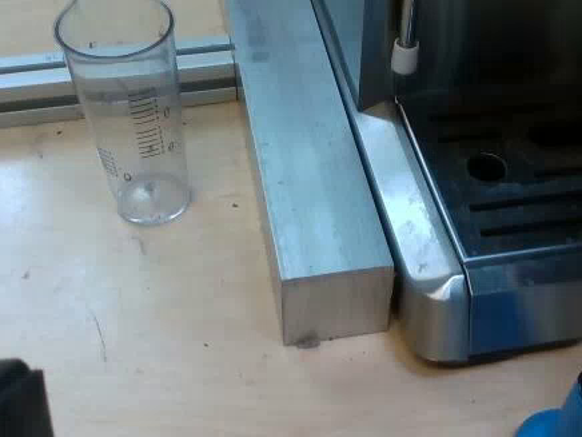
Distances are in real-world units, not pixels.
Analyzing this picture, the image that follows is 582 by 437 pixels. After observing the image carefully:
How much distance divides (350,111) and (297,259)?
105 millimetres

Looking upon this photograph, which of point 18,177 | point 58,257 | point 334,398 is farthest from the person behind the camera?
point 18,177

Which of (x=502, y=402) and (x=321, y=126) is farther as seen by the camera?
(x=321, y=126)

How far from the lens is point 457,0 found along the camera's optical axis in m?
0.38

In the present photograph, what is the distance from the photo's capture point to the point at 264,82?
0.44m

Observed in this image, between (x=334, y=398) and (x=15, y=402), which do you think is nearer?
(x=15, y=402)

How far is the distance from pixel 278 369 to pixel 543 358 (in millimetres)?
125

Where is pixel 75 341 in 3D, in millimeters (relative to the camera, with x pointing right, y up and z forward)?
(-103, -59, 392)

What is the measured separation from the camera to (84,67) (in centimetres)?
35.7

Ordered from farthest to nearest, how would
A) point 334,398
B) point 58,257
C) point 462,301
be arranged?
1. point 58,257
2. point 334,398
3. point 462,301

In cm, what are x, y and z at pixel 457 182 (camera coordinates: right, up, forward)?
(7.8, 1.7, 37.8)

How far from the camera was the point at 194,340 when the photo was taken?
0.39 m

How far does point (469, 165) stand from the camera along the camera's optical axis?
1.275ft

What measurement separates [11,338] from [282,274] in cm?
14.0

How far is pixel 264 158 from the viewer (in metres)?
0.40

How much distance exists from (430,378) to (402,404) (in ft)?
0.06

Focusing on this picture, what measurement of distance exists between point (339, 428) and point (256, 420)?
3.7 centimetres

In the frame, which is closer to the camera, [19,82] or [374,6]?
[374,6]

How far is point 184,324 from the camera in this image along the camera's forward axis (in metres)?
0.40

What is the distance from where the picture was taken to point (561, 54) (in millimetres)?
416

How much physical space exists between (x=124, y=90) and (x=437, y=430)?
0.674 feet

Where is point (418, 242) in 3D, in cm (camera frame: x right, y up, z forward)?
(5.7, -1.1, 35.8)

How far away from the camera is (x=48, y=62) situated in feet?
1.62
